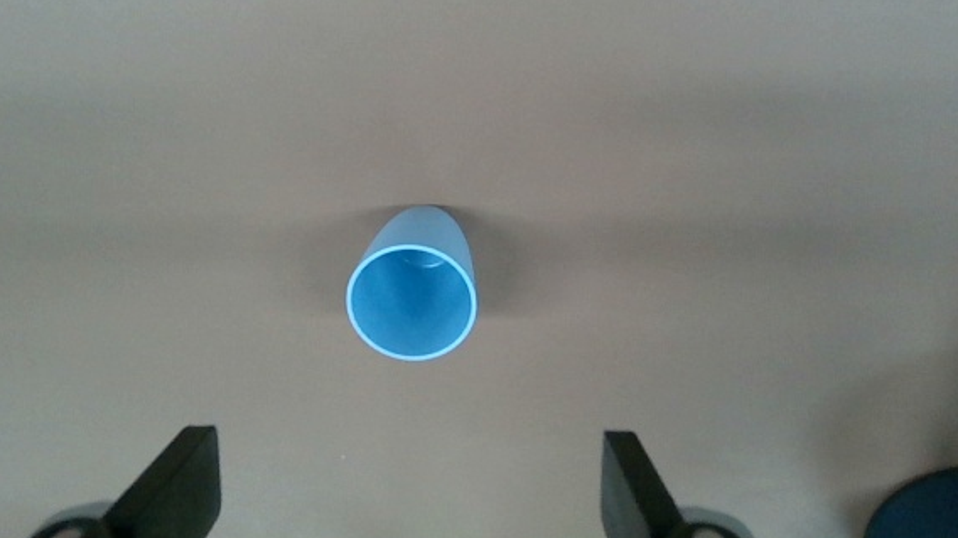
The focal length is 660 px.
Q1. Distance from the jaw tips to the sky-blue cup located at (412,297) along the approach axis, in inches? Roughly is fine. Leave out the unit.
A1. 12

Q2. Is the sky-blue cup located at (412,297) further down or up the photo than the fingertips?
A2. up

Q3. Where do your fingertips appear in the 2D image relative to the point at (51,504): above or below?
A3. above

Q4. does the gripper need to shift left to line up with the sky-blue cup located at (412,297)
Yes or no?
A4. yes

